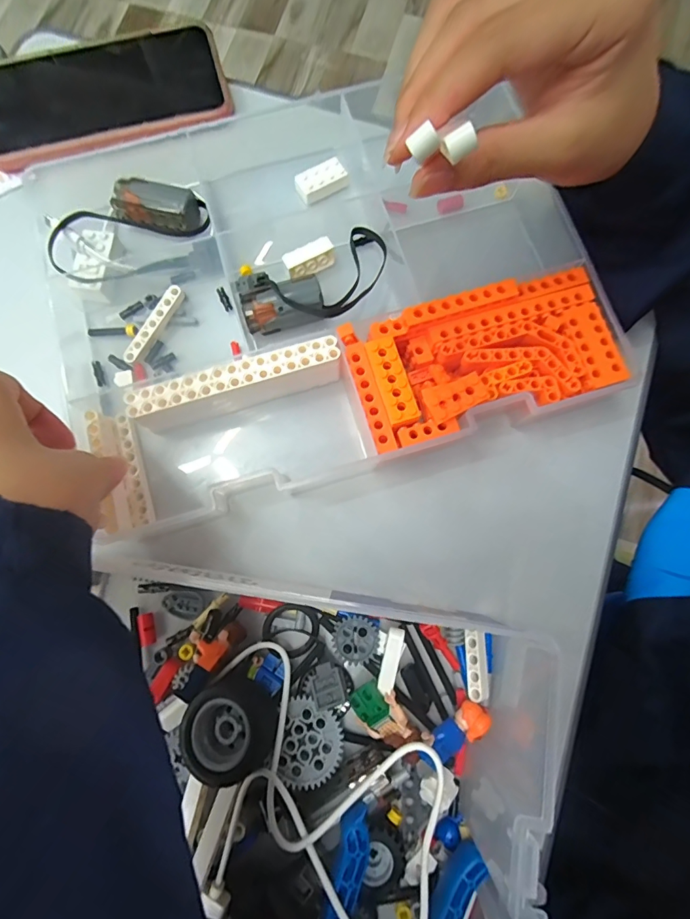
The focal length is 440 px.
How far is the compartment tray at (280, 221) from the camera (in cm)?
26.8
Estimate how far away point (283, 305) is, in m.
0.258
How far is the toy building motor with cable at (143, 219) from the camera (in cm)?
27.2
